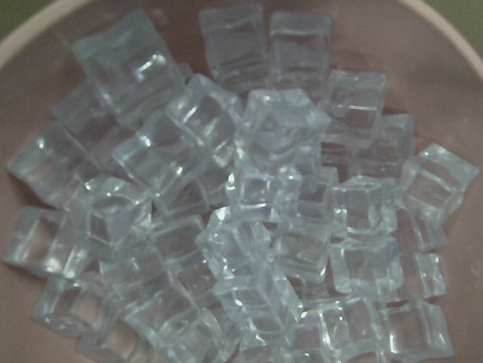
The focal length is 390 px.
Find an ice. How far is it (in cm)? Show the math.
Pixel: (126, 60)
Edge pixels: (109, 28), (152, 110)
Size in the image = √((152 - 109)² + (110 - 28)²) = 93 px
True size ≈ 2.7 cm
Depth = focal length · true size / size in the image = 390 · 2.7 / 93 = 11.3 cm
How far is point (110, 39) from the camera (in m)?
0.111
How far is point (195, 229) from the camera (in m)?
0.155
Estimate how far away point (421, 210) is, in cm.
16.0
